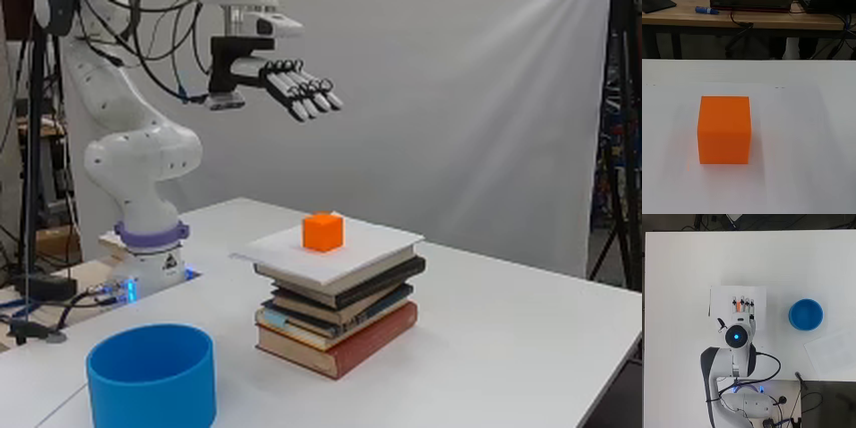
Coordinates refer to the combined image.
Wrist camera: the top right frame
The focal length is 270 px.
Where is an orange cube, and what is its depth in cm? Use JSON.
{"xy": [724, 130], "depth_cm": 24.9}
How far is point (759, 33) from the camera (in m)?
1.196
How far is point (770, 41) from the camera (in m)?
2.067
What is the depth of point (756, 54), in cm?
241.6
